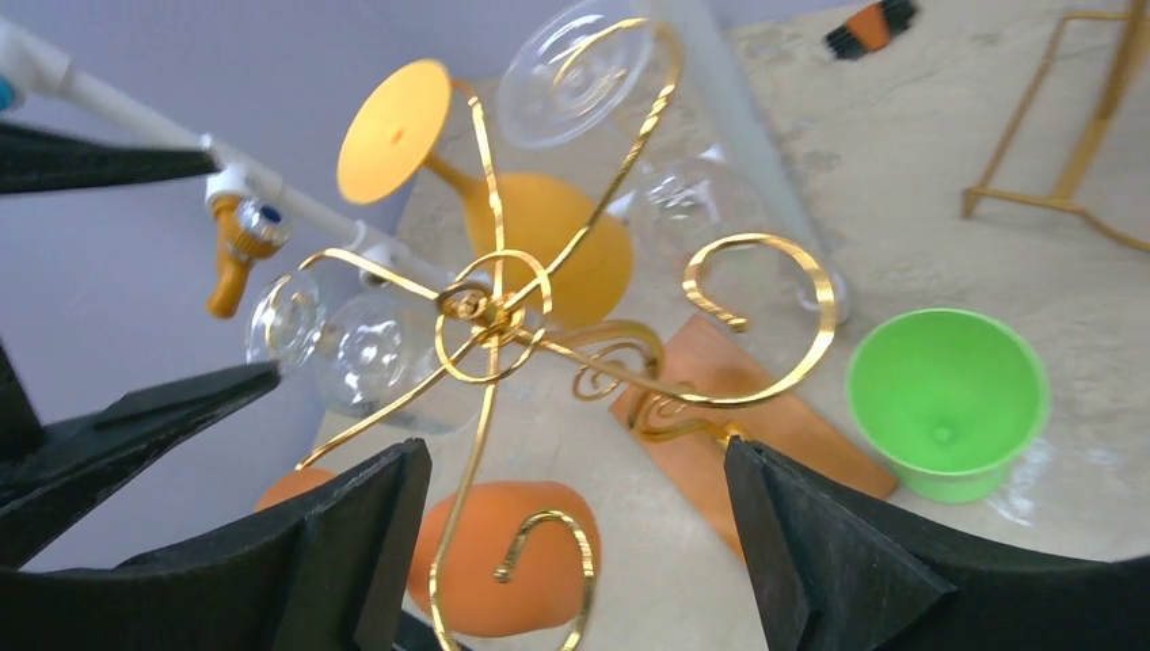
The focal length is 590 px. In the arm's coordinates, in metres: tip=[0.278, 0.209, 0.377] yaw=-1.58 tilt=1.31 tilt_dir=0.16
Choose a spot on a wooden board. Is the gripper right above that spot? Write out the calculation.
Wooden board: pixel (708, 360)
Spot straight below the gripper: (845, 551)
Gap right in the image ≈ -0.084 m
Gap up in the image ≈ 0.164 m
Image right, in the arm's axes = (cos(yaw), sin(yaw)) = (cos(-1.58), sin(-1.58)) = (-0.009, -1.000)
Image up, in the arm's axes = (-sin(yaw), cos(yaw)) = (1.000, -0.009)
Move = gap right · image right + gap up · image up = -0.084 · (-0.009, -1.000) + 0.164 · (1.000, -0.009) = (0.165, 0.083) m
New position = tip + move = (0.278, 0.209) + (0.165, 0.083) = (0.443, 0.292) m
Length of the move = √(0.165² + 0.083²) = 0.185 m
Lined up (within 0.02 m)? 0.185 ≥ 0.02, so no
